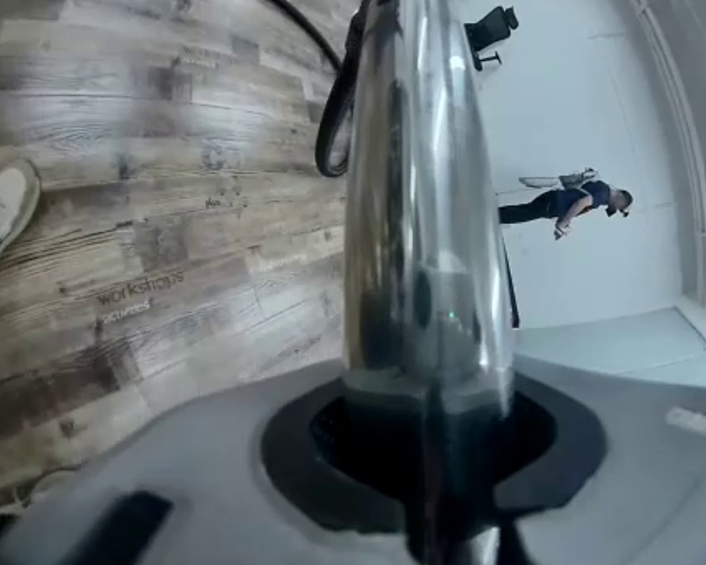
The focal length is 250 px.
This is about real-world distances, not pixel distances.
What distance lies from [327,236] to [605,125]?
11.405 feet

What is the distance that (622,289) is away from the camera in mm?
2118

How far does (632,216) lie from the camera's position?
69.95 inches

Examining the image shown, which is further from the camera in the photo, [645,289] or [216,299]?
[645,289]

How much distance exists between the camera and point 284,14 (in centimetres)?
67.7

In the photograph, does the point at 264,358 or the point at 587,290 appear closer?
the point at 264,358

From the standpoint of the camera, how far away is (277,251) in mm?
731

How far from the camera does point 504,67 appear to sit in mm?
2075

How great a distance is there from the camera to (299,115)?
780 mm

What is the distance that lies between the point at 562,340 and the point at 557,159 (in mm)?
2341

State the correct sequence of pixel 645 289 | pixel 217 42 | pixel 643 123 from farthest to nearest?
pixel 645 289 → pixel 643 123 → pixel 217 42

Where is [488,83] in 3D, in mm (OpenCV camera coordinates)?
(1659, -2598, 2305)

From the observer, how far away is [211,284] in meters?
0.60

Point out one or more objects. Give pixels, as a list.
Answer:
- tube [416,206]

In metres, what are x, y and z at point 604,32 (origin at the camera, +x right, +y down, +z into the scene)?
(2.871, -2.968, 1.056)

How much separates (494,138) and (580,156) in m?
1.16

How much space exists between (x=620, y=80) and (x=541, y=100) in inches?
43.65

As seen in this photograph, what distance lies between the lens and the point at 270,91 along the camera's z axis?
2.260 feet
